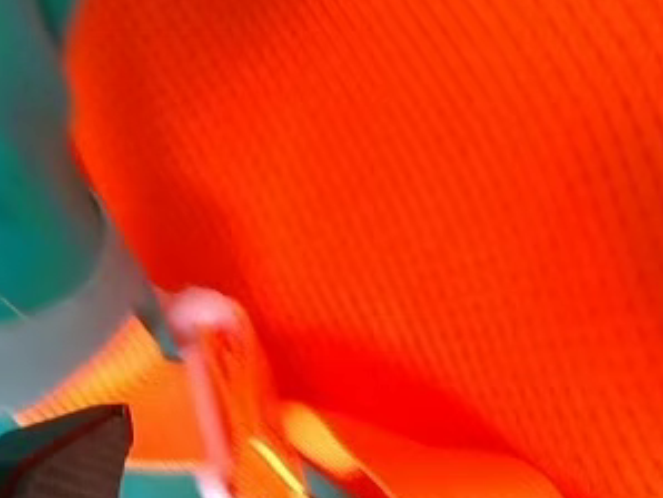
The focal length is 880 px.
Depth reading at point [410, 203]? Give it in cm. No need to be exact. 13
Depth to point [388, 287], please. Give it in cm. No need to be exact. 14
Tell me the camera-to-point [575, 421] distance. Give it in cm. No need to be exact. 12
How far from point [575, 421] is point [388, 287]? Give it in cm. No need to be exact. 4
